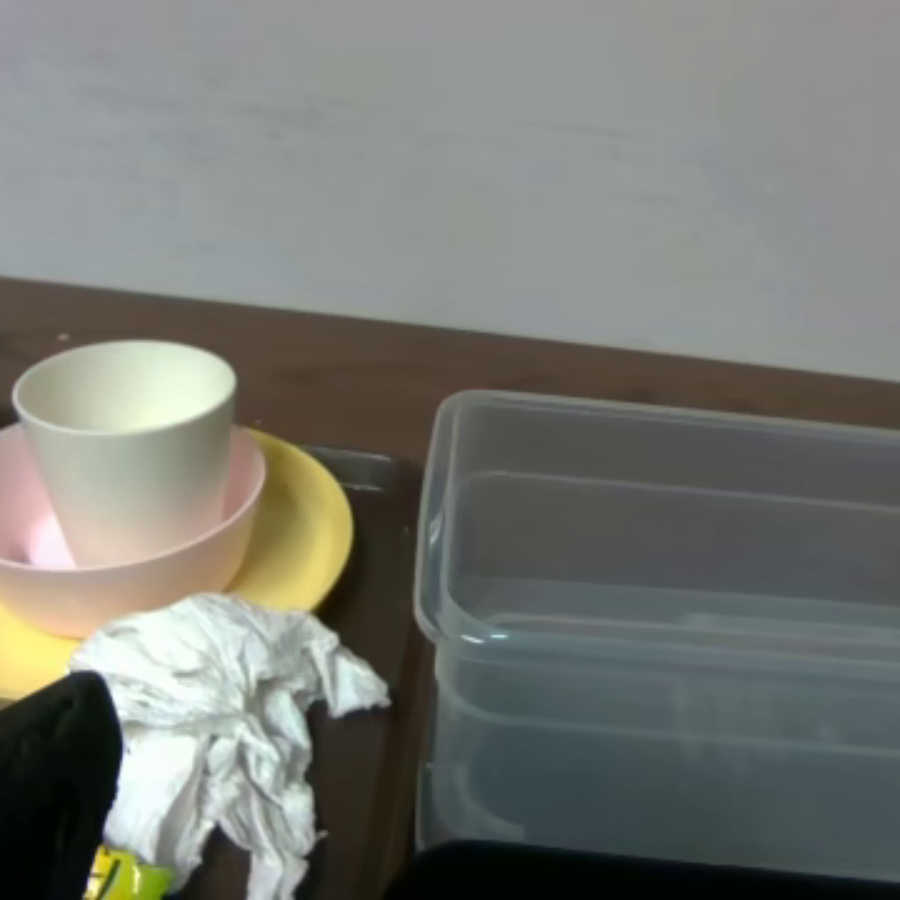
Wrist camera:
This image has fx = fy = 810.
Check whether the white cup lies right of the TCP.
Nope.

What's the camera's distance to the white cup?
31.6cm.

